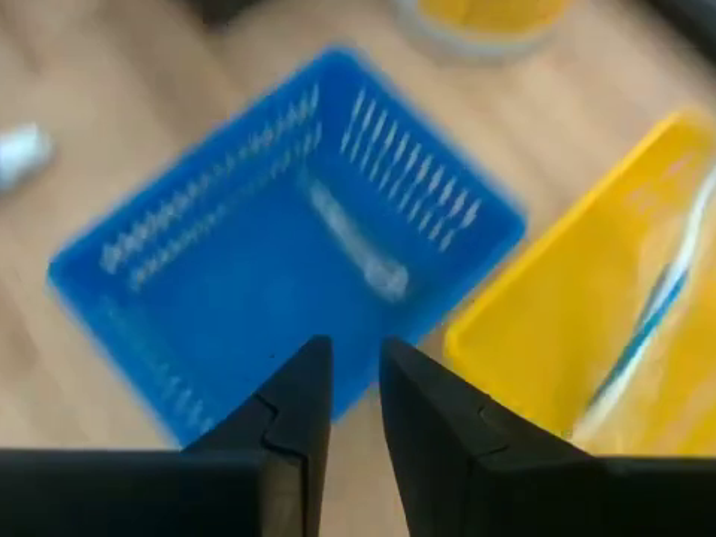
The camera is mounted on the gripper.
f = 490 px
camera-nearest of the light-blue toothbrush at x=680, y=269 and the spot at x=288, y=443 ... spot at x=288, y=443
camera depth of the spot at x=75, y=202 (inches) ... 9
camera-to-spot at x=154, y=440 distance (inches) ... 8
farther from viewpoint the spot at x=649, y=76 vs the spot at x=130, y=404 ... spot at x=649, y=76
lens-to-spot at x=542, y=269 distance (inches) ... 9
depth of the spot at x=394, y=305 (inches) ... 9
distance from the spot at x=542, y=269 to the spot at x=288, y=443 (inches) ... 8
